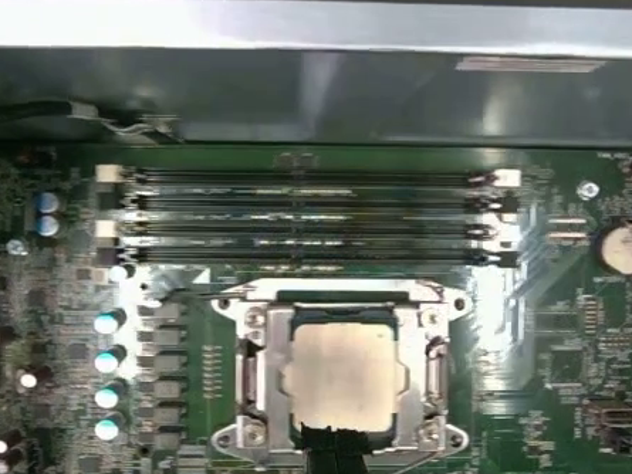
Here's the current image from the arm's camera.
[INFO] spatial distance the surface at (131, 267) to the cpu at (342, 366): 9.2cm.
[INFO] the surface at (408, 470) depth (from camera): 23.0cm.
[INFO] the surface at (408, 470)–the surface at (242, 144) distance: 14.8cm.
[INFO] the cpu at (342, 366) camera depth: 22.1cm.
[INFO] the surface at (131, 267) depth value: 22.1cm.
